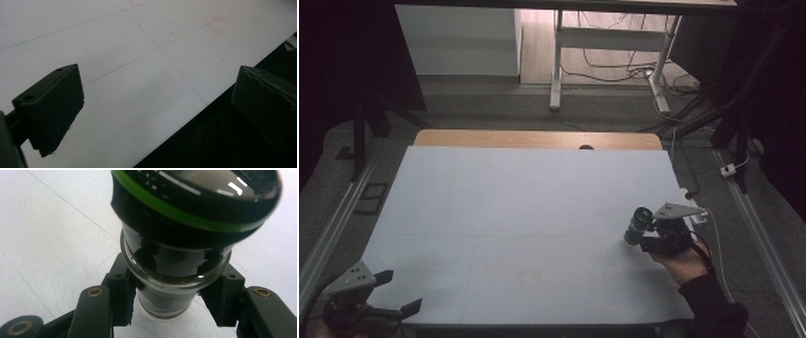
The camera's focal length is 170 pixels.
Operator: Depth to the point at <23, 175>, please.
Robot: 260 mm
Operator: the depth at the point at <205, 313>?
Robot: 148 mm
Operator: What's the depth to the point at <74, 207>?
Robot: 221 mm
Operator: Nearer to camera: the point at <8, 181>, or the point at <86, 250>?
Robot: The point at <86, 250>
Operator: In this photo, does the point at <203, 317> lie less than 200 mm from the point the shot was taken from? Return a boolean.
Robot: True
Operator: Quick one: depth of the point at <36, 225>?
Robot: 209 mm
